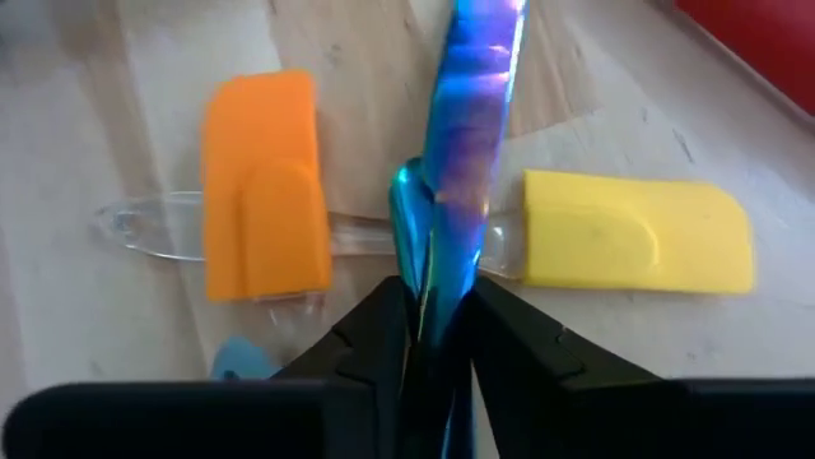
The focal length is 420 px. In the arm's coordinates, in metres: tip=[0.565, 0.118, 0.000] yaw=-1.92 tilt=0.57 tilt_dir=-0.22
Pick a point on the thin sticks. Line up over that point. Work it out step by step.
Thin sticks: at (439, 273)
Spot straight below the gripper: (447, 301)
Offset right in the picture ≈ -0.002 m
Offset up in the picture ≈ 0.006 m
Picture right, in the arm's axes = (cos(yaw), sin(yaw)) = (cos(-1.92), sin(-1.92)) = (-0.342, -0.940)
Picture up, in the arm's axes = (-sin(yaw), cos(yaw)) = (0.940, -0.342)
Move = offset right × picture right + offset up × picture up = -0.002 × (-0.342, -0.940) + 0.006 × (0.940, -0.342) = (0.006, 0.000) m
Goal = tip + move = (0.565, 0.118) + (0.006, 0.000) = (0.571, 0.118) m
Distance to move = √(0.006² + 0.000²) = 0.006 m
Already lined up (within 0.02 m)? 0.006 < 0.02, so yes
